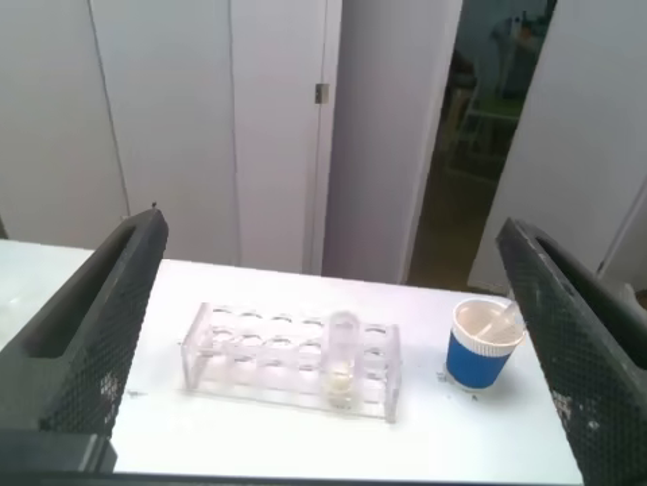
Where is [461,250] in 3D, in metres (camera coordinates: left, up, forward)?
(-0.647, -0.036, 2.103)

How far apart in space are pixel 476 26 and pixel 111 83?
277.1 centimetres

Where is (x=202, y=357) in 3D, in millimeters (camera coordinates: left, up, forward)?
(145, -137, 515)

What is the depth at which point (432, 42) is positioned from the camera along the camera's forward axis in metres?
1.03

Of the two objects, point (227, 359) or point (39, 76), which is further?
point (39, 76)

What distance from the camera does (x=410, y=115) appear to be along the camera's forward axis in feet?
3.71

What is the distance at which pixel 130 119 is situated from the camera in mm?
1331

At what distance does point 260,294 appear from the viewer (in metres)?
0.65

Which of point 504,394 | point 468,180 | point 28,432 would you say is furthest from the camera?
point 468,180

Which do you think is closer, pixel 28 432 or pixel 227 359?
pixel 28 432

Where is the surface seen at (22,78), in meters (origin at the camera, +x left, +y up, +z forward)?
(0.872, 0.475, 1.208)

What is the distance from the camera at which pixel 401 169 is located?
3.974 ft

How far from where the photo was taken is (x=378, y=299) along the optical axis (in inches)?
25.94

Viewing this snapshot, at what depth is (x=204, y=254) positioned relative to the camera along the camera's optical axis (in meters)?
1.60

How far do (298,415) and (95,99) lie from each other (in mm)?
1232

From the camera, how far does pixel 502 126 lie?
283.2 cm

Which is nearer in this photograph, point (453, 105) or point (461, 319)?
point (461, 319)

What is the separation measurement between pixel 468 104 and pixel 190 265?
2670 millimetres

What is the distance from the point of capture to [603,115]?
4.304 ft

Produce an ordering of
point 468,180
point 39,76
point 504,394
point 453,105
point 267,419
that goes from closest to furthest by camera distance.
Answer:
point 267,419 < point 504,394 < point 39,76 < point 468,180 < point 453,105

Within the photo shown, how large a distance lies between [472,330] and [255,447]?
27.2 centimetres

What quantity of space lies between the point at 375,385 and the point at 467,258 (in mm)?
1644

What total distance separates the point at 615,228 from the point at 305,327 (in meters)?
1.35
